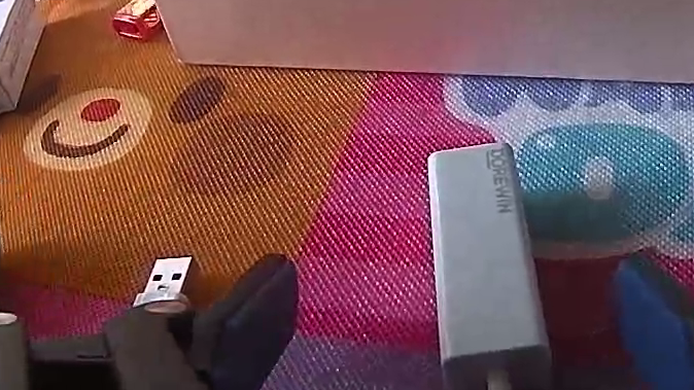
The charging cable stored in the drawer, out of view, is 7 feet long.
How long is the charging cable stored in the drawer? 7 feet
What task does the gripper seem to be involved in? Handling USB devices
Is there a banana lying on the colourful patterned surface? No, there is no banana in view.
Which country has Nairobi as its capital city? Kenya
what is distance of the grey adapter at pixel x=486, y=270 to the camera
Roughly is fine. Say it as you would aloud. Six inches
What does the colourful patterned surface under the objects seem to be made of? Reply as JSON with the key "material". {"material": "woven fabric"}
